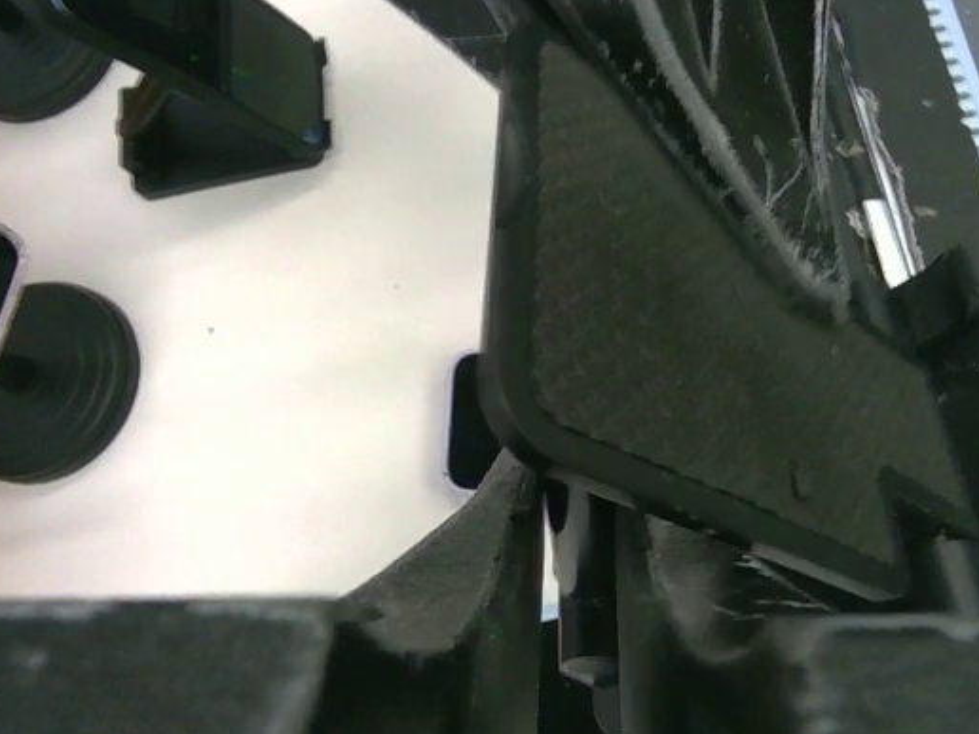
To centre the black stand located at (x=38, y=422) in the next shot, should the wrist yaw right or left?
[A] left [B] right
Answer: A
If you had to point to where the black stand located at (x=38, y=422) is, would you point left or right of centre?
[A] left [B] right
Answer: A
